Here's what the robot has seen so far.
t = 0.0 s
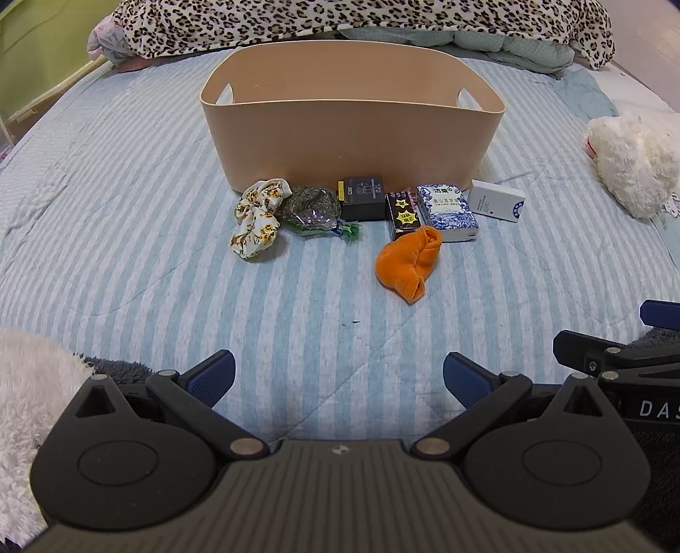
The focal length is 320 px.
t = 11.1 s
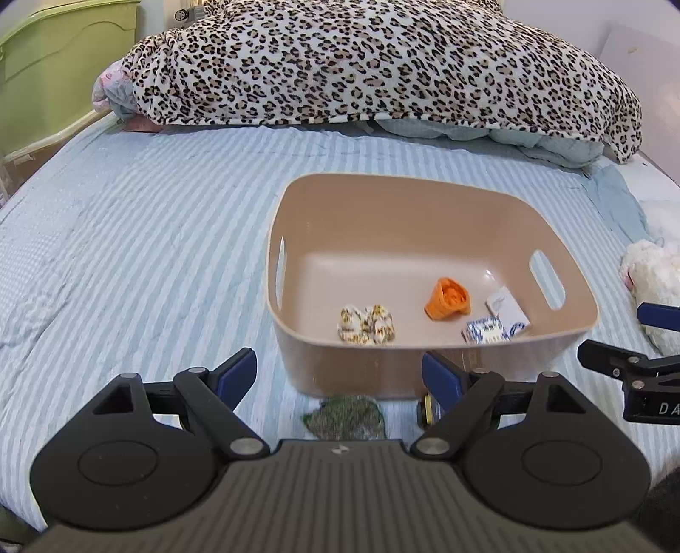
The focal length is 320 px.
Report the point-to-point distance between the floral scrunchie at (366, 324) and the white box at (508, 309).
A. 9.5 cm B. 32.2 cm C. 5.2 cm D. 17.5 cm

D

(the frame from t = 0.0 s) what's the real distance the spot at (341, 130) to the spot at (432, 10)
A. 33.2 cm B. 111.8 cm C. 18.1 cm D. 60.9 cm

D

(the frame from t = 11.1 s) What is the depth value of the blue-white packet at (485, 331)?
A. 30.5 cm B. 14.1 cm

A

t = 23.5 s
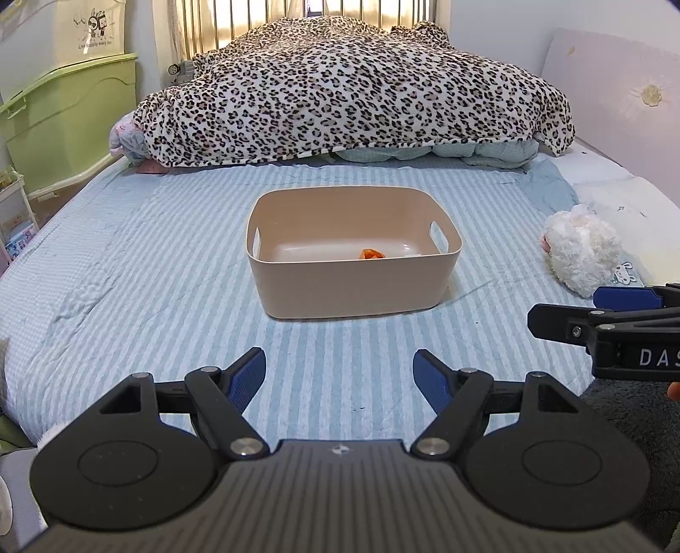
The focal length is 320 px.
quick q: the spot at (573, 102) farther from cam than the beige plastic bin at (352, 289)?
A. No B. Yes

B

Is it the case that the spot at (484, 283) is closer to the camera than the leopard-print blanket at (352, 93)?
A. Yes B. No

A

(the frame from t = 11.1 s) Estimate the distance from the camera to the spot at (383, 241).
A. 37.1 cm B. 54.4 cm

A

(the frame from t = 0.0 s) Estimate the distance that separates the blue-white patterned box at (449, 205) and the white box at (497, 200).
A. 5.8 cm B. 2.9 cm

A

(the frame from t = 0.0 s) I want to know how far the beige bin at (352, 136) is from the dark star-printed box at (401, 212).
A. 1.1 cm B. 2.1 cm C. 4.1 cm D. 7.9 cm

D

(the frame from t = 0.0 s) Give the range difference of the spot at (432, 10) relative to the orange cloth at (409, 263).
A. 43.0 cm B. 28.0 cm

B

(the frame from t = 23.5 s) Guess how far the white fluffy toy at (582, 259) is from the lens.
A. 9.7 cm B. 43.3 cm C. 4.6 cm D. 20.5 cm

B

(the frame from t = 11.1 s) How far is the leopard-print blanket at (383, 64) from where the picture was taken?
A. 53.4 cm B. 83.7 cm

A

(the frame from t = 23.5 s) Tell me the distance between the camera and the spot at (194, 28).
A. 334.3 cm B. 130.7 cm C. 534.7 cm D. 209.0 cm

B

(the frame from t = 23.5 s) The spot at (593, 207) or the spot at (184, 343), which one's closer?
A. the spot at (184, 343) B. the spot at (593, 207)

A

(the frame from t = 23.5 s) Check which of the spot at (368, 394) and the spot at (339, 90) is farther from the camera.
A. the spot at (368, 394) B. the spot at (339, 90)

B

